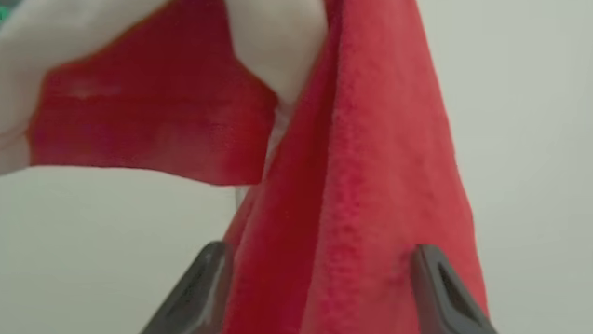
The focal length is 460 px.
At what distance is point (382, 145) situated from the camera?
0.342 feet

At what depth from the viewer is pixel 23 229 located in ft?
2.08

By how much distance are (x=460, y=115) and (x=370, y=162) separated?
634mm

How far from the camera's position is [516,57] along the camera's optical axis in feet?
2.01

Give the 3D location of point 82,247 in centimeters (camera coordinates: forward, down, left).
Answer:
(68.5, 12.1, 32.0)

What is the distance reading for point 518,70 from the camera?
61.2 centimetres

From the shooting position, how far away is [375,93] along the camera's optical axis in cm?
10.2

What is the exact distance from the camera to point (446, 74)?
2.290ft

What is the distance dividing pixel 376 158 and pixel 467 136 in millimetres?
627

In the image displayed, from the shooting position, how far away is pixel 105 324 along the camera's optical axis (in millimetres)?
717

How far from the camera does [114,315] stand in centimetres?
72.6

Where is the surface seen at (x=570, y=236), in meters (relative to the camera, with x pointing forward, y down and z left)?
(0.578, 0.091, -0.365)

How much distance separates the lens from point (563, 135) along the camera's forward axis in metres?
0.57

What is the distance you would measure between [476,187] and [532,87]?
16.4 cm

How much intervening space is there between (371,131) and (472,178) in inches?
24.89

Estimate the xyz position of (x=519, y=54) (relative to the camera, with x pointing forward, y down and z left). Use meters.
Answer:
(0.608, -0.149, -0.295)

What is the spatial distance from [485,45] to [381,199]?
61.8 centimetres
